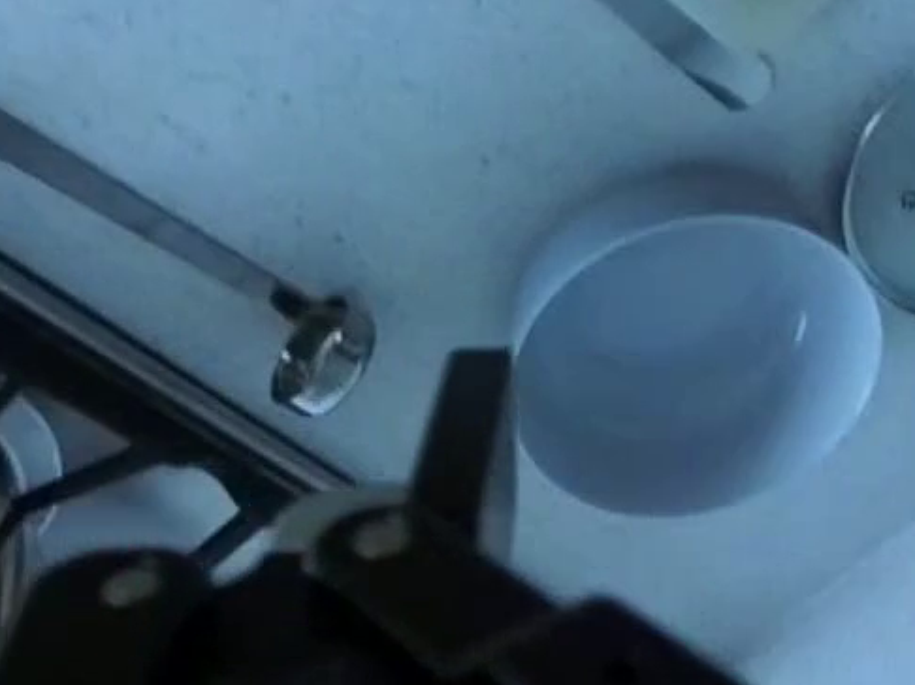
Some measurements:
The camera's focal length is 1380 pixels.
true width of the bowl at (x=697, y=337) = 7 inches
